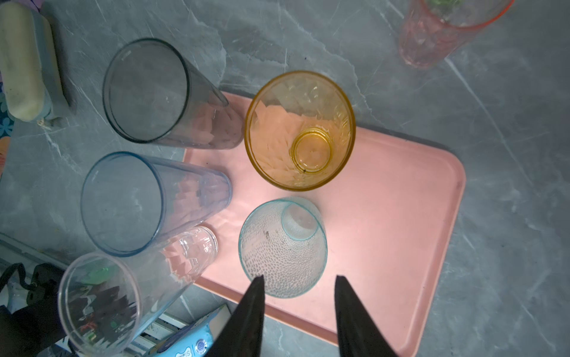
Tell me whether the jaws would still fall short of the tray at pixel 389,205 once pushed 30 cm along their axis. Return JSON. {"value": false}
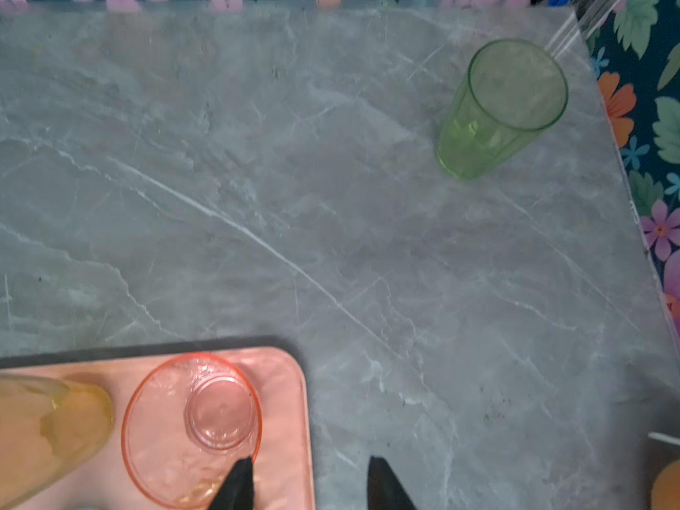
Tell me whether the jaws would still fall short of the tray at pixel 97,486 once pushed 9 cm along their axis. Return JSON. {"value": true}
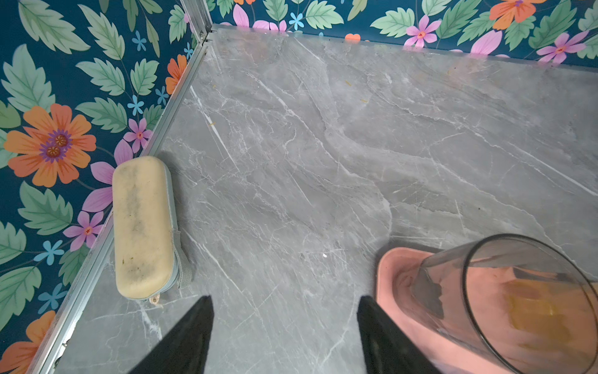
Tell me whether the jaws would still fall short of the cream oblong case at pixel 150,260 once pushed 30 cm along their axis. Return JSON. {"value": false}
